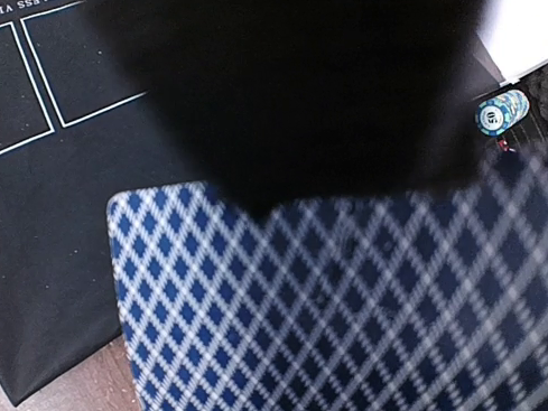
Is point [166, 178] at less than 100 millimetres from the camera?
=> No.
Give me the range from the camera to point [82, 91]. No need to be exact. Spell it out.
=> Two hundred eighteen millimetres.
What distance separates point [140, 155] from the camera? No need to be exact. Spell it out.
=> Two hundred twenty-six millimetres.
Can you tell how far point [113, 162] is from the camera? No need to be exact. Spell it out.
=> Two hundred seventeen millimetres.
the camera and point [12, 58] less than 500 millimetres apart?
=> Yes.
